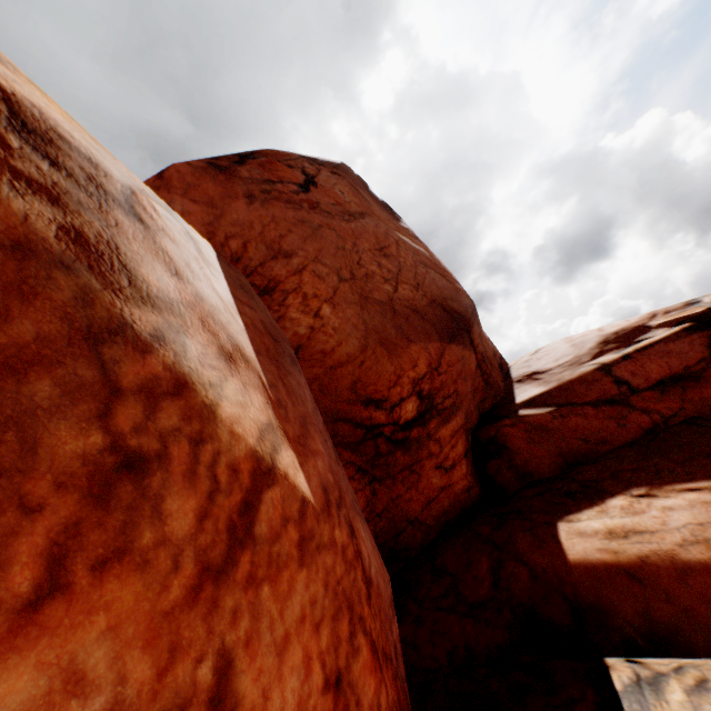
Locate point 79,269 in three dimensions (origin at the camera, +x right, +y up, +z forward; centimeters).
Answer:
(-121, 38, 156)

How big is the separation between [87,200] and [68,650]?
2011 millimetres

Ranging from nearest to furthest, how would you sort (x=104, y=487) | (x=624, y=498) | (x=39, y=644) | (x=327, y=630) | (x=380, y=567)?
(x=39, y=644), (x=104, y=487), (x=327, y=630), (x=380, y=567), (x=624, y=498)

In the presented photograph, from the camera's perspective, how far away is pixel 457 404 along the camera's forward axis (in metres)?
9.02

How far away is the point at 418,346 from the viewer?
28.2ft

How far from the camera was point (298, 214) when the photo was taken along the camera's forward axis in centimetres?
834

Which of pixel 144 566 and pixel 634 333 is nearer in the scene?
pixel 144 566

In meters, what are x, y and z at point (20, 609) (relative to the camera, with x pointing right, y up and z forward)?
(-1.03, -0.78, 1.10)

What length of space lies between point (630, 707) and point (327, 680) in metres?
4.07

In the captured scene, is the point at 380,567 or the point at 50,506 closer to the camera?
the point at 50,506

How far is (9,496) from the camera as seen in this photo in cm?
114

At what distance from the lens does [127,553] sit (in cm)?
142

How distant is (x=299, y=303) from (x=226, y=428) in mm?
5345

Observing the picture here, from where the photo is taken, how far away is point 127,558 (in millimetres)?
1417

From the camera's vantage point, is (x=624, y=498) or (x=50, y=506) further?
(x=624, y=498)

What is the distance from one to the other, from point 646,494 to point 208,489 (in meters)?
8.65

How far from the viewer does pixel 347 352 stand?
291 inches

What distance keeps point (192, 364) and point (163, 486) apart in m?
0.70

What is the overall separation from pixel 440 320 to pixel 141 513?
8.82 m

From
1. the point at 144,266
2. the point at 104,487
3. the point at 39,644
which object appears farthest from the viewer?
the point at 144,266

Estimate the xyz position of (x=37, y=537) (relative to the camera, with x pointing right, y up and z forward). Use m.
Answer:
(-1.06, -0.60, 1.18)

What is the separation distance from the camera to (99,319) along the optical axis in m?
1.58

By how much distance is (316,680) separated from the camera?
7.36 ft
